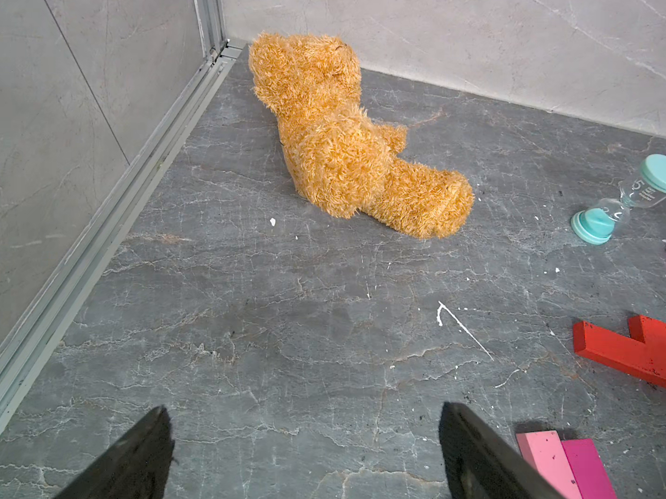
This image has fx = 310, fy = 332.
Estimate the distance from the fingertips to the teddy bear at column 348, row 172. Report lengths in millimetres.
About 159 millimetres
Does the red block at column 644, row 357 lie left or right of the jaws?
Right
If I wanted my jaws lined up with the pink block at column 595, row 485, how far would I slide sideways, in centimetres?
Right 22.5 centimetres
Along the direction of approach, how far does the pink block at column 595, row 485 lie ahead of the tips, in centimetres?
About 7.8 centimetres
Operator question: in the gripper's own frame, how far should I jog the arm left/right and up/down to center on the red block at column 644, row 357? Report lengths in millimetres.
Right 324 millimetres, then down 132 millimetres
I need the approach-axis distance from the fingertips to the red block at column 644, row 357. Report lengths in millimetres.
About 162 millimetres
